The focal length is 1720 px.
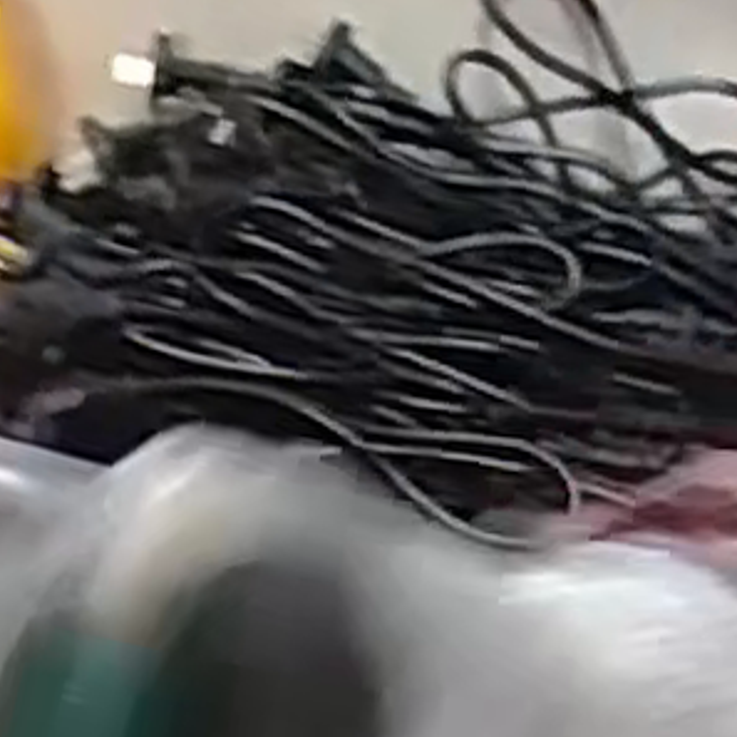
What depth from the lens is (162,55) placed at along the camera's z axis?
0.676 meters

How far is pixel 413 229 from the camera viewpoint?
66.2 cm

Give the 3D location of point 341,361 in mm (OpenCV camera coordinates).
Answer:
(-9, -2, 598)

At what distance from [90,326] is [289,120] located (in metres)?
0.143

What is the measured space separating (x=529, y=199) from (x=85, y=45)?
0.645 metres

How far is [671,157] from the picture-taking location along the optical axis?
720mm

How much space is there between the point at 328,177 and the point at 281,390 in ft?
0.420

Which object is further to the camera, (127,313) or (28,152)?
(28,152)

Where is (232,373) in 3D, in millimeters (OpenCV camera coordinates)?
(-46, 2, 590)

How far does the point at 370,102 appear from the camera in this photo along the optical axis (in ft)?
2.253

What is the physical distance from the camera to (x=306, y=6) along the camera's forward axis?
1.156 meters

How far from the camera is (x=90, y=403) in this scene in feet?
1.904

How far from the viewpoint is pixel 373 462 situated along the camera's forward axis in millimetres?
570

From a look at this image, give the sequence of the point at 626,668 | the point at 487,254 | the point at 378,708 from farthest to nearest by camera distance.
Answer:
the point at 487,254 > the point at 626,668 > the point at 378,708

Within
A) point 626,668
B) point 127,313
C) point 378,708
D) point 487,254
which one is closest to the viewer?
point 378,708

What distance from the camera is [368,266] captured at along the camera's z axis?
2.105ft

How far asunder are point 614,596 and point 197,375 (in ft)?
1.160

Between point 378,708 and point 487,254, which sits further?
point 487,254

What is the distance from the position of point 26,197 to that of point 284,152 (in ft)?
0.328

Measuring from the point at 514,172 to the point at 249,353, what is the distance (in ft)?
0.511

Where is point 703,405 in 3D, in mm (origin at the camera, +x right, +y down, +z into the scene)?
(121, 13, 619)

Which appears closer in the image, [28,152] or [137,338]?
[137,338]

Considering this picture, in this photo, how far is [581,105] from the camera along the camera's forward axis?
2.318ft
